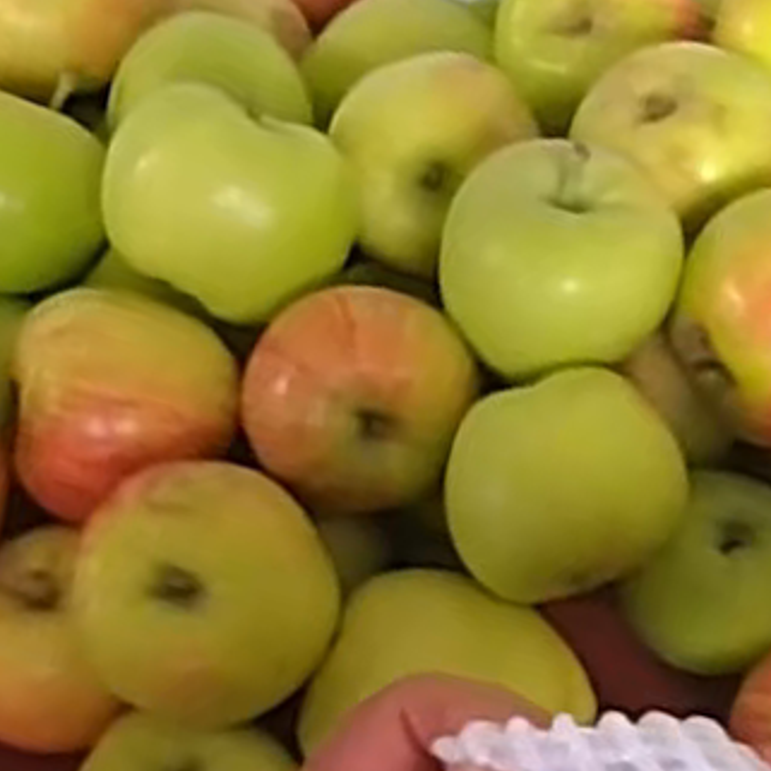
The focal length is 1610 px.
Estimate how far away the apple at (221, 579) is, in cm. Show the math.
Edge pixels: (69, 594), (340, 594)
Actual span ≈ 6.9 cm
Apparent span = 340 − 69 = 271 px
Depth = focal length × actual span ÷ apparent span = 1610 × 6.9 ÷ 271 = 41.0 cm
